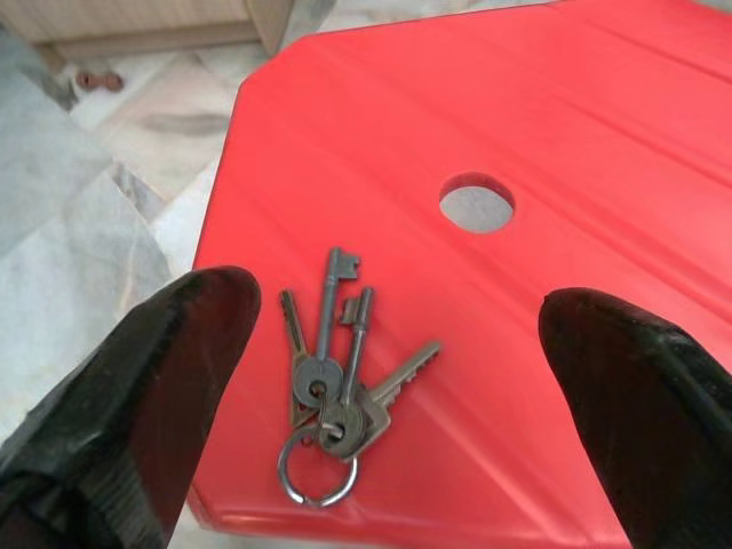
In this image, the depth of the spot at (506,108) is roughly 220 millimeters.
The distance from the spot at (506,108) to the spot at (52,308) is 824 millimeters.
The additional distance from the camera to the spot at (220,197), beyond the spot at (667,289), is 63 millimeters.
The z-distance from the camera to the spot at (185,88) is 949 millimeters.
The photo places the spot at (498,295) at a depth of 177 millimeters.
For the spot at (52,308) versus the spot at (510,80), the deeper object is the spot at (52,308).
The direct distance between the spot at (185,88) and the spot at (667,289) works out to 997 millimeters.
